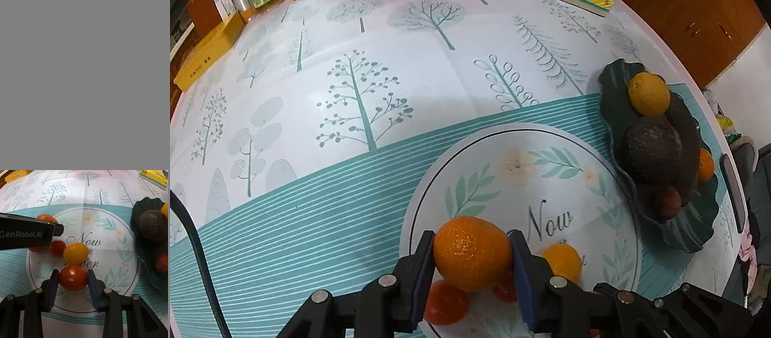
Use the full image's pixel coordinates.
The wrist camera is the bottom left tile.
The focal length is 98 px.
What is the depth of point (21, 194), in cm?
29.0
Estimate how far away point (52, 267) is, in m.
0.152
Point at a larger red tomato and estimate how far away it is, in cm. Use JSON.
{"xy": [73, 278], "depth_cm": 10.6}
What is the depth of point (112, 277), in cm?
13.1
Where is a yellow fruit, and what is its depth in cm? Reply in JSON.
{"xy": [75, 254], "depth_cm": 12.8}
